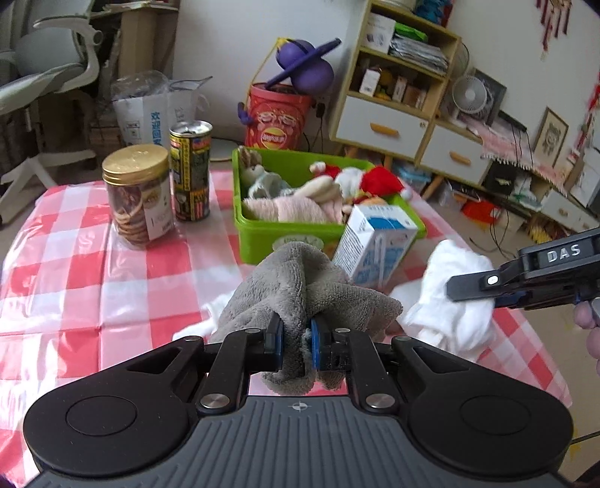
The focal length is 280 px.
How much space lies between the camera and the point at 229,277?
0.315 meters

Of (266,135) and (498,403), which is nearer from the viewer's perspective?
(498,403)

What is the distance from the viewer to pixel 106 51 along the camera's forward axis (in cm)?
69.0

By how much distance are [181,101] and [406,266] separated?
101.0 centimetres

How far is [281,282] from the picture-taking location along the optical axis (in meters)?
0.139

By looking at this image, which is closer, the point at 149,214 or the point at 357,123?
the point at 149,214

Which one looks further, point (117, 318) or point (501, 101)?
point (501, 101)

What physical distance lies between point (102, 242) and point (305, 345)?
32.4 centimetres

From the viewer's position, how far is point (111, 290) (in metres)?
0.263

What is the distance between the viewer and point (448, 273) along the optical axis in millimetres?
189

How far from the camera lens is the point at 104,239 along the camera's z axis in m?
0.311

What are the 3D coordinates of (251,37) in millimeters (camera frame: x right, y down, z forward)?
(-215, -970, 973)

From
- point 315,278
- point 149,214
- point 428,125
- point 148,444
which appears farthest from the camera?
point 428,125

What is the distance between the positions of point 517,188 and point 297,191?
56.54 inches

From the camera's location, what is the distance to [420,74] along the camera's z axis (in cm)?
97.5

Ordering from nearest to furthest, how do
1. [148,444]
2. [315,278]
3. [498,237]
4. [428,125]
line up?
1. [148,444]
2. [315,278]
3. [428,125]
4. [498,237]

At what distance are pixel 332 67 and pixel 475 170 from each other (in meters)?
0.815

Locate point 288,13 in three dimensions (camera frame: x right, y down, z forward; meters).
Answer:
(-0.047, -1.049, 0.889)

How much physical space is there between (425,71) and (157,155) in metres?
1.025

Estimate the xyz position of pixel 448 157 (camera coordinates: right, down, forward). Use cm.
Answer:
(66.8, -43.2, 107.6)

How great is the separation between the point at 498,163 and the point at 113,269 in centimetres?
147.9

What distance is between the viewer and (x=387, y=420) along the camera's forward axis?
0.052 metres

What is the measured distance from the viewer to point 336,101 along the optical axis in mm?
1014
